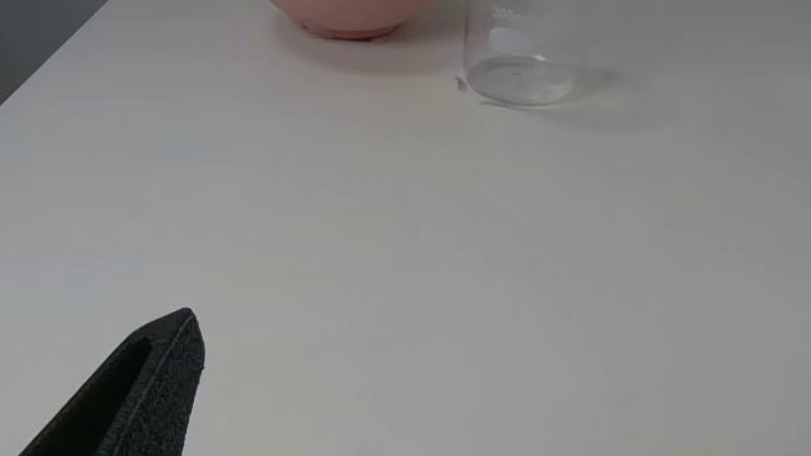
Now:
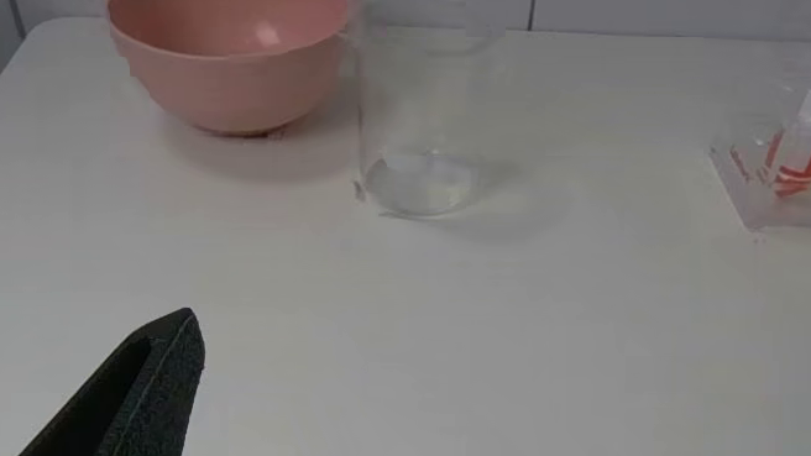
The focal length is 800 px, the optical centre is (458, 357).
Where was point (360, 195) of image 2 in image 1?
[462, 88]
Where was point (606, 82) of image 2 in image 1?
[714, 10]
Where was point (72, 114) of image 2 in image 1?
[186, 16]
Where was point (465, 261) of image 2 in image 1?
[569, 142]
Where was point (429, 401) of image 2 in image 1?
[531, 250]
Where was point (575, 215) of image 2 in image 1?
[683, 111]
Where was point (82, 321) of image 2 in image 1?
[185, 170]
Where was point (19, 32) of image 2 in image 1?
out of view
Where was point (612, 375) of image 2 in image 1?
[724, 240]
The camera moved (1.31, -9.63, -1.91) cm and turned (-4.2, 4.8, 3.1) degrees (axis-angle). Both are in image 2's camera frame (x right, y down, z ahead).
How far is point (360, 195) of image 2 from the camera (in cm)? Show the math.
Same point in image 1: (462, 88)
Lens distortion: small
Without the rotation = (462, 88) rotated by (4.2, -4.8, -3.1) degrees = (377, 22)
Shift in y = 22 - 195 = -173 px
Pixels from centre = 22 - 357 = -335 px
Depth = (focal length * move down - pixels from centre * move ahead) / shift = (800 * (-9.63) - (-335) * (-1.91)) / (-173) = (-7704 - 639.85) / (-173) = -8343.85 / (-173) = 48.2 cm
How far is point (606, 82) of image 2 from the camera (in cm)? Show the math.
Same point in image 1: (714, 10)
Lens distortion: small
Without the rotation = (714, 10) rotated by (4.2, -4.8, -3.1) degrees = (629, -65)
Shift in y = -65 - 82 = -147 px
Pixels from centre = -65 - 357 = -422 px
Depth = (focal length * move down - pixels from centre * move ahead) / shift = (800 * (-9.63) - (-422) * (-1.91)) / (-147) = (-7704 - 806.02) / (-147) = -8510.02 / (-147) = 57.9 cm
